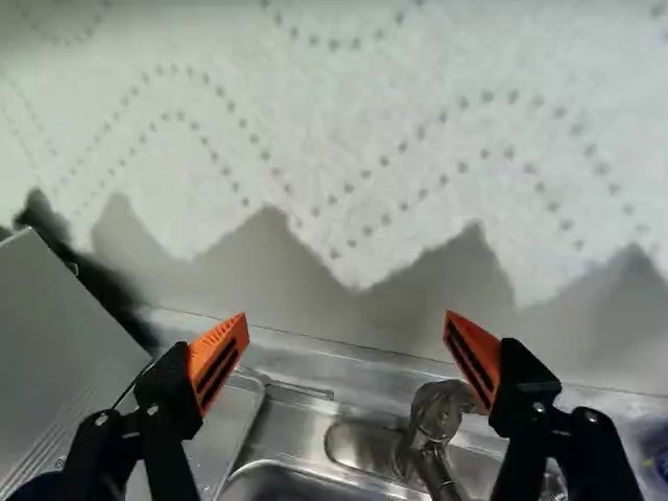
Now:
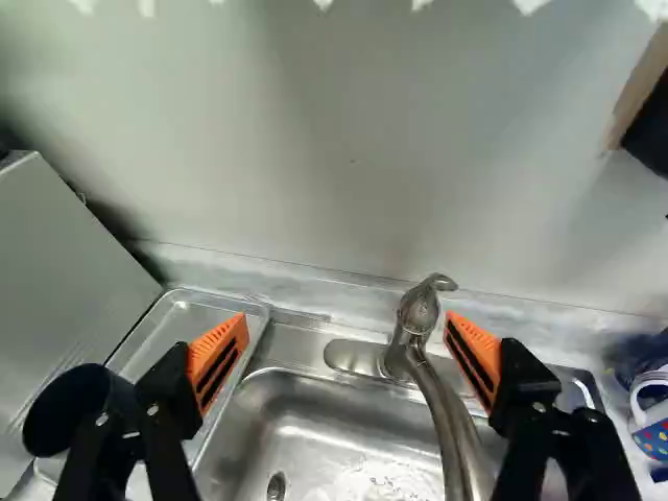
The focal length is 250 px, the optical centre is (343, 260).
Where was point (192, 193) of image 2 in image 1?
[191, 263]
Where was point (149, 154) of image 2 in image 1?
[151, 226]
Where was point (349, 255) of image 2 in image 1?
[354, 328]
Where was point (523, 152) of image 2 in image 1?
[544, 240]
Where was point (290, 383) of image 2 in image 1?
[286, 478]
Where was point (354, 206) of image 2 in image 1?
[361, 282]
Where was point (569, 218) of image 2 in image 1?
[598, 304]
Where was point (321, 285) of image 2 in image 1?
[324, 359]
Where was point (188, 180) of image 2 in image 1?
[188, 251]
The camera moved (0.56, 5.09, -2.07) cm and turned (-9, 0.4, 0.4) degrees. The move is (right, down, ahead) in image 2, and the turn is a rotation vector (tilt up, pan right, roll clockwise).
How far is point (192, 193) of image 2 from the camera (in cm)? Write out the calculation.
Match in image 1: (191, 263)
Lens distortion: small
Without the rotation = (191, 263) rotated by (9, -0.4, -0.4) degrees = (187, 224)
Parallax in y = 224 − 193 = 31 px
Pixels from centre = 224 − 260 = -36 px
Depth = (focal length × move down − pixels from centre × move ahead) ÷ parallax = (250 × 5.09 − (-36) × (-2.07)) ÷ 31 = (1272.5 − 74.52) ÷ 31 = 1197.98 ÷ 31 = 38.6 cm
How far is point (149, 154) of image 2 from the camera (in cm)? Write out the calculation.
Match in image 1: (151, 226)
Lens distortion: small
Without the rotation = (151, 226) rotated by (9, -0.4, -0.4) degrees = (141, 186)
Parallax in y = 186 − 154 = 32 px
Pixels from centre = 186 − 260 = -74 px
Depth = (focal length × move down − pixels from centre × move ahead) ÷ parallax = (250 × 5.09 − (-74) × (-2.07)) ÷ 32 = (1272.5 − 153.18) ÷ 32 = 1119.32 ÷ 32 = 35.0 cm
